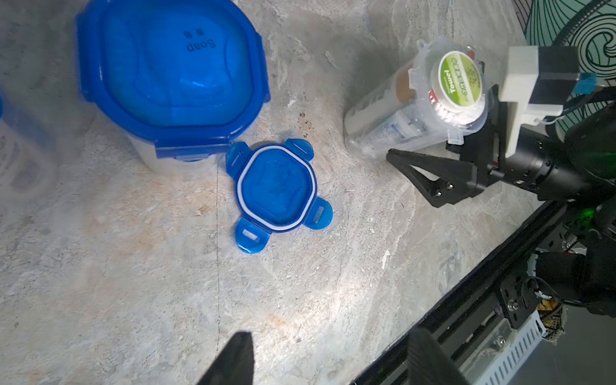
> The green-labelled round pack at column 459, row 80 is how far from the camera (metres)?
Around 0.22 metres.
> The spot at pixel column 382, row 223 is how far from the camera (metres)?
Around 0.36 metres.
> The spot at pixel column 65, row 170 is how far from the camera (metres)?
Around 0.25 metres.
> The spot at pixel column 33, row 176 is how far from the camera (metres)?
Around 0.21 metres.
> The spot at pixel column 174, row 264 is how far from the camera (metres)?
Around 0.27 metres.
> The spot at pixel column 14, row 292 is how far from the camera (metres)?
Around 0.23 metres.
